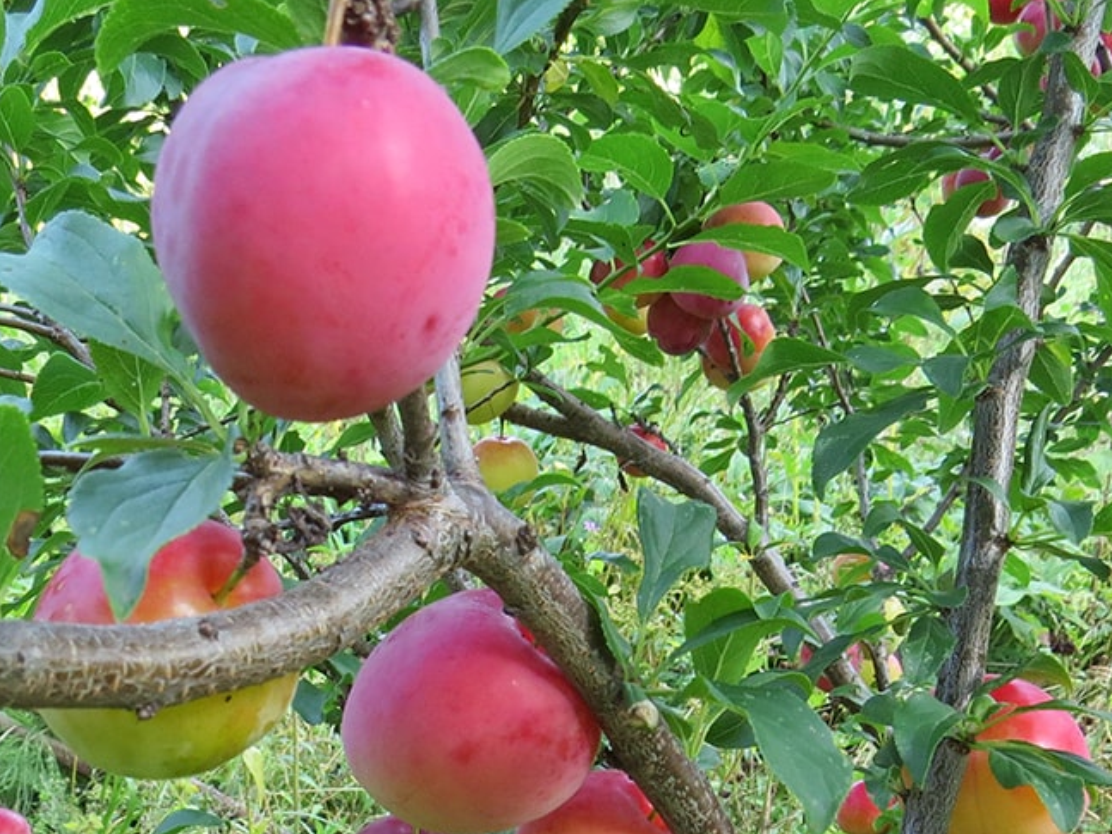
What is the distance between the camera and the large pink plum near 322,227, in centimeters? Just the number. 20.3
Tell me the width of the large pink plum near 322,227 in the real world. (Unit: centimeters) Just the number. 4.8
